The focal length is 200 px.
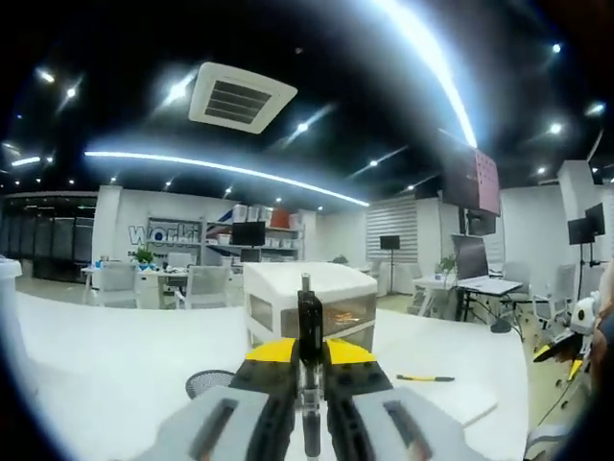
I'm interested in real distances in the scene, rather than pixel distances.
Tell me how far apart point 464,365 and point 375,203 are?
18.134 ft

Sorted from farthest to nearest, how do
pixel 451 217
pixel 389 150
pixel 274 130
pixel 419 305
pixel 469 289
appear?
pixel 451 217 → pixel 389 150 → pixel 274 130 → pixel 419 305 → pixel 469 289

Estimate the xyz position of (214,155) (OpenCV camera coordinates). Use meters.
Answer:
(-1.692, -1.571, 3.011)

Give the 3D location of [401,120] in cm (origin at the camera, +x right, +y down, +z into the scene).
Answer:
(121.5, -166.9, 214.9)

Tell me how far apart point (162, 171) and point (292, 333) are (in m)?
4.694

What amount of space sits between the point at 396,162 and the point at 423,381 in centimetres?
376.9

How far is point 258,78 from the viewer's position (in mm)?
1243

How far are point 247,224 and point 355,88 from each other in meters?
2.367

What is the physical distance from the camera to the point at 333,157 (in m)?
3.316

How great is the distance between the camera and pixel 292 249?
230.81 inches

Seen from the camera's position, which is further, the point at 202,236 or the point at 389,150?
the point at 202,236

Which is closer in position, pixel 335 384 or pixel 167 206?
pixel 335 384

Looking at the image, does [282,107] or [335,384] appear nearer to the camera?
[335,384]

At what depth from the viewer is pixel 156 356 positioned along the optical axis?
349 millimetres

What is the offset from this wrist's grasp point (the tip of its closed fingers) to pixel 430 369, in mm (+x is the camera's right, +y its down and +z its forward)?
(294, 253, 238)

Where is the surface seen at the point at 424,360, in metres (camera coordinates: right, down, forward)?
(0.301, 0.307, 0.412)

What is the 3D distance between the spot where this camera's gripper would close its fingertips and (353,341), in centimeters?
27.2

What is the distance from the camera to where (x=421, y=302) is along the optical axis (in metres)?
2.278

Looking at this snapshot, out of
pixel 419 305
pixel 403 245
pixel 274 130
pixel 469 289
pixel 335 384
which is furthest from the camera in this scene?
pixel 403 245

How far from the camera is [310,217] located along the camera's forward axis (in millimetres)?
6348

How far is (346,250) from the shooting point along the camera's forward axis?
5960mm

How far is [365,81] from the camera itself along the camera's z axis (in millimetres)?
1573

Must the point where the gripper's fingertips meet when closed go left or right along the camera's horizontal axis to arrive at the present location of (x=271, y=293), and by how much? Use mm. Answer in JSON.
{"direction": "left", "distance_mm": 53}

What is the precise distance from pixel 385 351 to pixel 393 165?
373.4 centimetres

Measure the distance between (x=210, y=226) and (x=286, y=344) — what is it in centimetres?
523.9

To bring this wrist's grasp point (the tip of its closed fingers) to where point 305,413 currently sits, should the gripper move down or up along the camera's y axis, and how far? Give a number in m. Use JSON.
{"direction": "down", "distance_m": 0.053}

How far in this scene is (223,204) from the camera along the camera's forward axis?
16.482 feet
